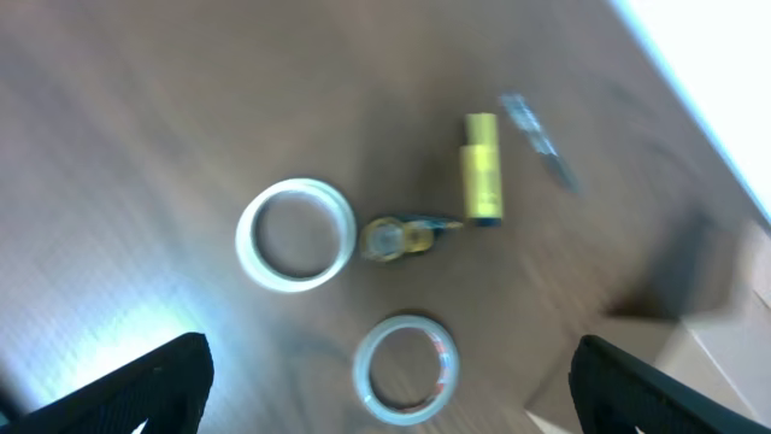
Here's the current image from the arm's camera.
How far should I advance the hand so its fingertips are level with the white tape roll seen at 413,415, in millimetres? Approx. 164 mm
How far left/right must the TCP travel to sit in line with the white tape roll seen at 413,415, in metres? 0.023 m right
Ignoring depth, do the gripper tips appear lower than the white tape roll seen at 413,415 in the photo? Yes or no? No
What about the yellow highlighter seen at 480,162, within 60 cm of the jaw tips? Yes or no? Yes
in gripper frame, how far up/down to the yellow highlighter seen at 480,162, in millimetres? 52 mm down
